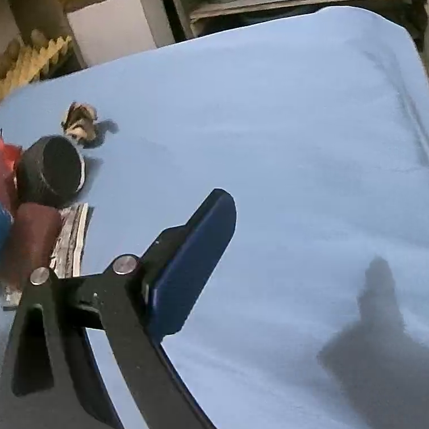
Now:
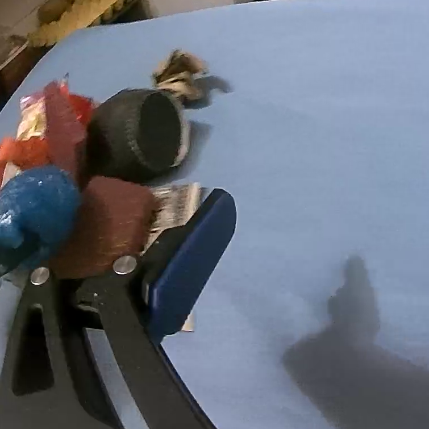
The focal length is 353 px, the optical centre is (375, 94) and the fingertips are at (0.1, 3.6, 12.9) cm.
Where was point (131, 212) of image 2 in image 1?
[45, 227]
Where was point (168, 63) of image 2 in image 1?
[69, 114]
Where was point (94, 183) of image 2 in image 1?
[21, 208]
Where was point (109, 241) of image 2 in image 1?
[31, 250]
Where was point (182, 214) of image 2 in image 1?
[77, 226]
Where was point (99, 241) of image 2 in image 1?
[25, 250]
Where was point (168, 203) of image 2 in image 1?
[68, 218]
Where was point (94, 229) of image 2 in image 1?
[22, 241]
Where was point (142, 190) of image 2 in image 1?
[53, 210]
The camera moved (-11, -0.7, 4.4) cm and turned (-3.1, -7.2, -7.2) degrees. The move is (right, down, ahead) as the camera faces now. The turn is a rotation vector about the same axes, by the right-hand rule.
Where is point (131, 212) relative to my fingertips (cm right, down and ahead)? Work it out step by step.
Same point in image 1: (45, 227)
Lens distortion: too large to triangulate
Estimated depth ≈ 16.5 cm
Right of the camera ≈ -14.7 cm
Down from the camera ≈ 7.1 cm
Offset = (right, down, depth) - fingertips = (-14.7, 7.1, 16.5) - (0.1, 3.6, 12.9) = (-14.8, 3.5, 3.6) cm
Between the fingers? no
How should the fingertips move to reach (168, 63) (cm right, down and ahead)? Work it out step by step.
Same point in image 1: (69, 114)
Lens distortion: too large to triangulate
Estimated depth ≈ 25.2 cm
Right of the camera ≈ -17.0 cm
Down from the camera ≈ -2.5 cm
Offset = (right, down, depth) - fingertips = (-17.0, -2.5, 25.2) - (0.1, 3.6, 12.9) = (-17.1, -6.1, 12.3) cm
Between the fingers? no
